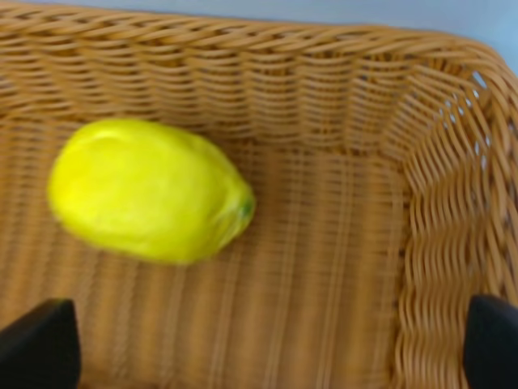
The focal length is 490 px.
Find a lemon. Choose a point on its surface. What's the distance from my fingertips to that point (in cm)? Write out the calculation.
Where the fingertips would meet: pixel (277, 322), depth ≈ 12.0 cm
Lemon: pixel (150, 190), depth ≈ 19.3 cm
Forward = object depth - fingertip depth = 19.3 - 12.0 = 7.3 cm
Right of the fingertips ≈ -4.7 cm
Down from the fingertips ≈ -3.3 cm
Straight-line distance = sqrt(forward^2 + right^2 + down^2) = sqrt(7.3^2 + (-4.7)^2 + (-3.3)^2) = 9.3 cm
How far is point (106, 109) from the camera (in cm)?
24.8
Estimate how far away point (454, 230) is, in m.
0.202
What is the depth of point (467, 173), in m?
0.198
